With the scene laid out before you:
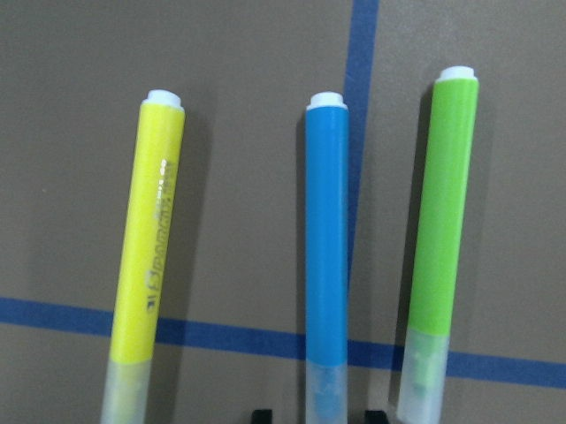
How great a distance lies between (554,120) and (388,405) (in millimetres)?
129

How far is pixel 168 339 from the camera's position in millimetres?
157

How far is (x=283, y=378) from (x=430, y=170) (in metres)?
0.097

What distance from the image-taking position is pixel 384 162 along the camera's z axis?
0.158 m

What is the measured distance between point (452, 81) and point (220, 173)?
91 millimetres

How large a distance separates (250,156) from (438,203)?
72 mm

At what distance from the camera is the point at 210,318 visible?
15.8 cm

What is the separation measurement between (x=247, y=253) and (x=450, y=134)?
0.284ft

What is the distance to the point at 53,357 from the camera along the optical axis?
0.514 ft

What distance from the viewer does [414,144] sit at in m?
0.158

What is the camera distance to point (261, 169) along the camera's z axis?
0.517 feet

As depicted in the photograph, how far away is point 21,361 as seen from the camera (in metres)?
0.156

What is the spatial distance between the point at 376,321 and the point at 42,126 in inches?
5.85

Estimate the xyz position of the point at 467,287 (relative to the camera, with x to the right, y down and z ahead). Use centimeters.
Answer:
(7.2, 3.0, 15.9)

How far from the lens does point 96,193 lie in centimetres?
15.6

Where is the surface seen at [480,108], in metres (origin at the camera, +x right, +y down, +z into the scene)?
(0.077, -0.040, 0.159)

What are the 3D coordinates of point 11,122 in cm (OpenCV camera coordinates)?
(-10.4, -3.4, 15.5)

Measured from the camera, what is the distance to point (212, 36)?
0.514 ft
